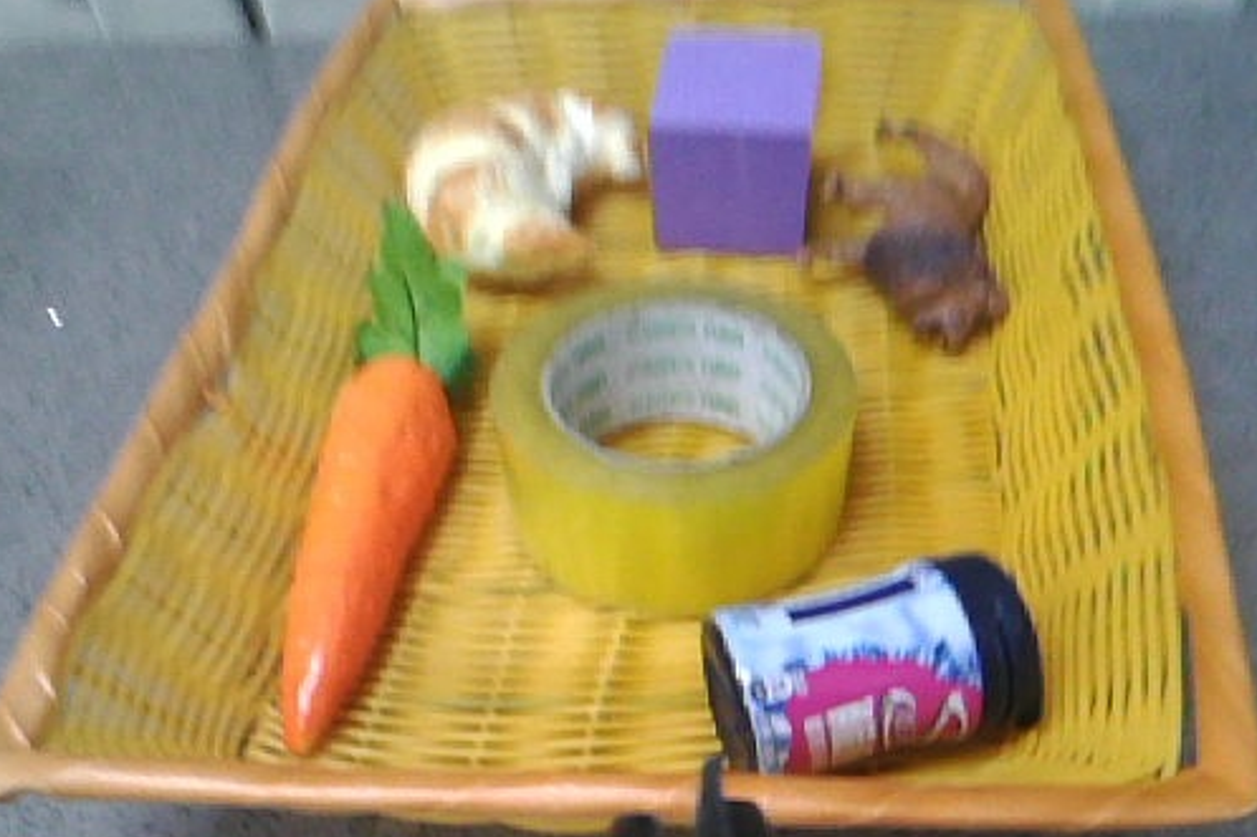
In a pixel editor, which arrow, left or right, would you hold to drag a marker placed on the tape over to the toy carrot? left
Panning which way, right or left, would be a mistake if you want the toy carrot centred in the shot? right
